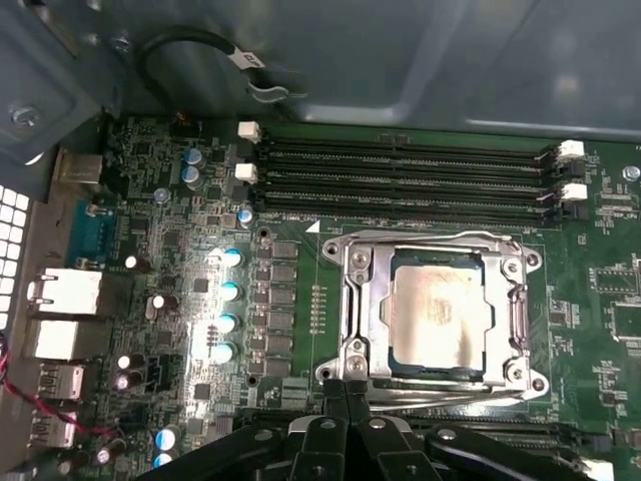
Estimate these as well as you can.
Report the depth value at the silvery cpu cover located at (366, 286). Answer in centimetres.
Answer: 17.6
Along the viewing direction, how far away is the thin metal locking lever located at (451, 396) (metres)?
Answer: 0.171
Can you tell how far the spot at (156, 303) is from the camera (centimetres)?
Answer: 16.8
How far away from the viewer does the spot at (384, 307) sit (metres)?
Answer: 0.174
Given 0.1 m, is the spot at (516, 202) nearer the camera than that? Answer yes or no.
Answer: no
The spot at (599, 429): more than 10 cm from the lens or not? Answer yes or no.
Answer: yes
